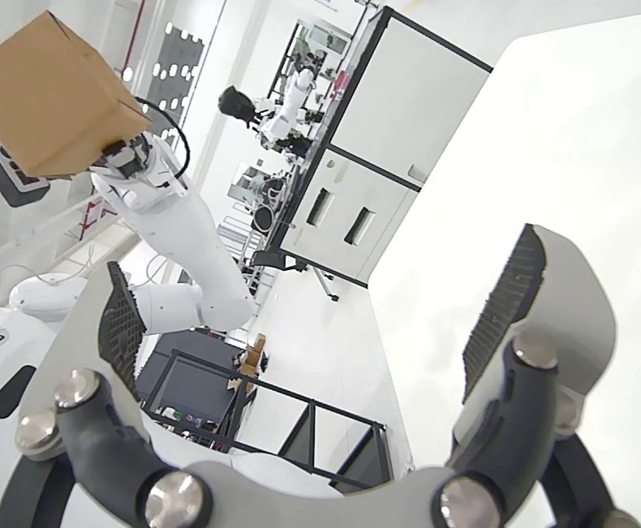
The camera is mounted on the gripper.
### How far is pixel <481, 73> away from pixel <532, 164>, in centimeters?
62.2 cm

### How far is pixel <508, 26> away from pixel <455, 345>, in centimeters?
258.7 cm

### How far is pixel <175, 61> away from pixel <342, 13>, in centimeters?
259.4 cm

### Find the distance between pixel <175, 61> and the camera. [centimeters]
569.2 cm

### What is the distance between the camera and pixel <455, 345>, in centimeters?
52.5 cm

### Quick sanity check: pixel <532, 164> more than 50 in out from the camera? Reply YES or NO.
NO

